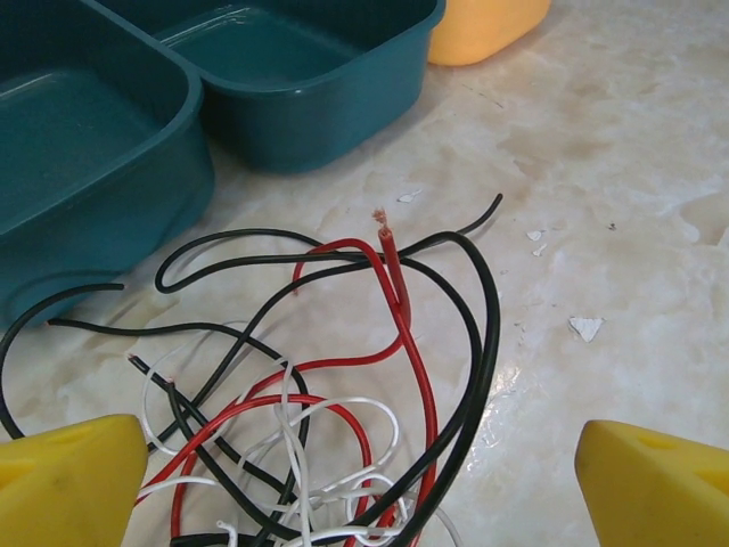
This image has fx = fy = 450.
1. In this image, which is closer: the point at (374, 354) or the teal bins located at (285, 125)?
the point at (374, 354)
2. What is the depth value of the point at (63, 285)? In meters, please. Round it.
~0.20 meters
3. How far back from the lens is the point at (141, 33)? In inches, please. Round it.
~9 inches
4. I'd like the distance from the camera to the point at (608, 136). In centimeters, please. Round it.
~29 centimeters
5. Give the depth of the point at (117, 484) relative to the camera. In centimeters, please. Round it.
~9 centimeters
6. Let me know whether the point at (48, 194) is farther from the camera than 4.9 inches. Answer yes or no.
yes
